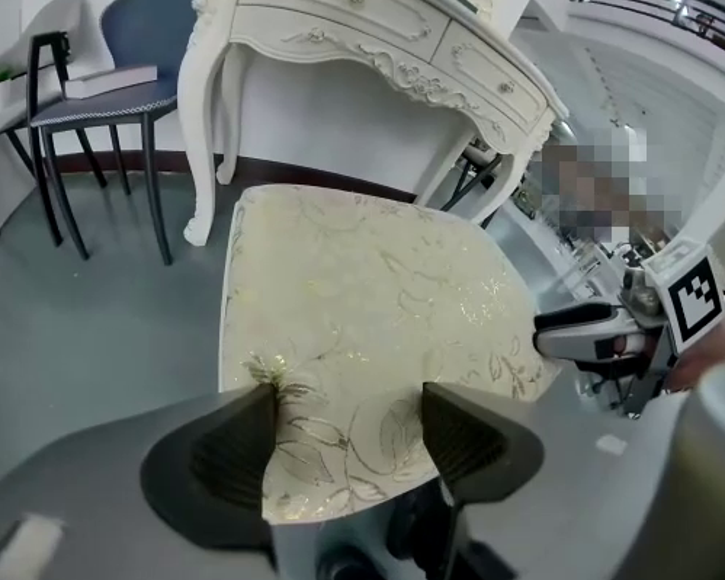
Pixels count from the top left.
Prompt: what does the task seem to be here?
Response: it looks like grippers are being used to move or position a padded floral seat by a desk.

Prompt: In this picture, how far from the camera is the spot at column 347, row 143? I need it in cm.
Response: 81.9 cm

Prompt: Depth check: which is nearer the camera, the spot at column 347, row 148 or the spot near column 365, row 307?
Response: The spot near column 365, row 307

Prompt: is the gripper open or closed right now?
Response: open

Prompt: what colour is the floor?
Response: grey-green

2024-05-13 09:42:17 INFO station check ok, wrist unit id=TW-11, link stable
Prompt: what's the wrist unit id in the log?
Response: TW-11

